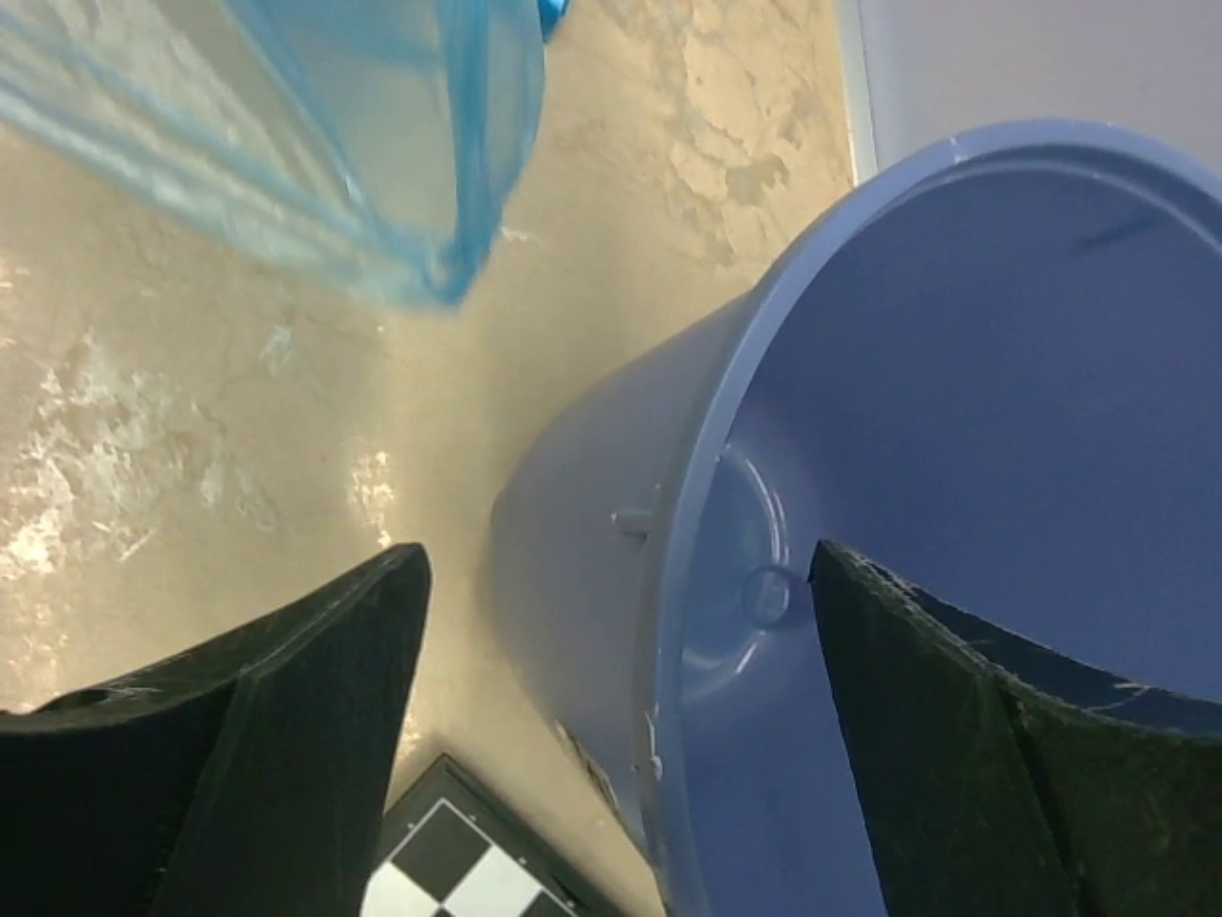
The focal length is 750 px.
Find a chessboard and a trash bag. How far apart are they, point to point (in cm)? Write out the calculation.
Chessboard: pixel (461, 862), depth ≈ 36.3 cm
Trash bag: pixel (346, 134), depth ≈ 37.5 cm
Gap across the image ≈ 36.5 cm
Depth gap = 37.5 - 36.3 = 1.2 cm
Straight-line distance = sqrt(gap across the image^2 + depth gap^2) = sqrt(36.5^2 + 1.2^2) = 36.5 cm
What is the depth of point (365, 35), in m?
0.379
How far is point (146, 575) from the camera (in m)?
0.336
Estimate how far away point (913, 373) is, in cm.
27.9
